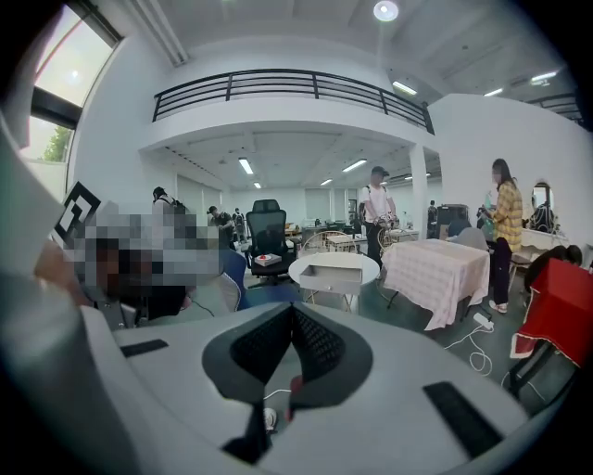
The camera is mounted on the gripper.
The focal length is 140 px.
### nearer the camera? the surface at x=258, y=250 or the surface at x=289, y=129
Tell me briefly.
The surface at x=258, y=250.

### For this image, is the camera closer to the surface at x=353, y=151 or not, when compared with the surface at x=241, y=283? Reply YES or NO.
NO

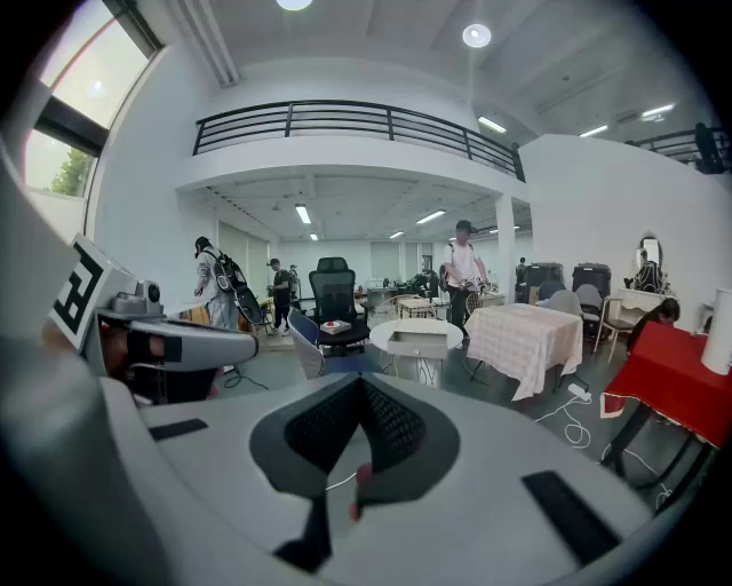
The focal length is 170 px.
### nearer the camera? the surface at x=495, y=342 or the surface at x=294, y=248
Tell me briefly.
The surface at x=495, y=342.

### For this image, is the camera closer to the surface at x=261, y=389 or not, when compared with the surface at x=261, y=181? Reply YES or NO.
YES

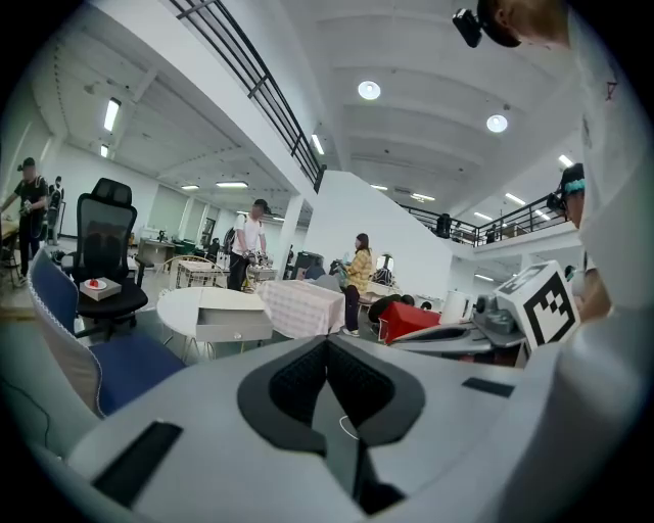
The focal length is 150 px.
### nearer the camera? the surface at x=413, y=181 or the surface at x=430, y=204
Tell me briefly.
The surface at x=413, y=181.

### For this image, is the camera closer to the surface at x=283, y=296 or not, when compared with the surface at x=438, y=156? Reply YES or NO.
YES

